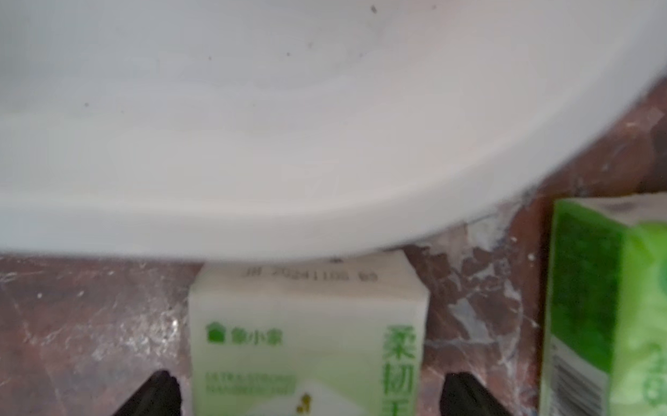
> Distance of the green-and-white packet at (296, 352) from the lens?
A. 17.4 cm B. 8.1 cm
B. 8.1 cm
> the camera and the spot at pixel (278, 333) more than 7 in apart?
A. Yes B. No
B. No
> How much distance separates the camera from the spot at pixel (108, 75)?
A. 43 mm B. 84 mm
B. 84 mm
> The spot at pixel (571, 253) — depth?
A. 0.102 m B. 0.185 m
A. 0.102 m
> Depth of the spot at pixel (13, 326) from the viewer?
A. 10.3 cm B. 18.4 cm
A. 10.3 cm
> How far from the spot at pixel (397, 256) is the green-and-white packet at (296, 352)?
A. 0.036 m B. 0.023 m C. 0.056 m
A. 0.036 m
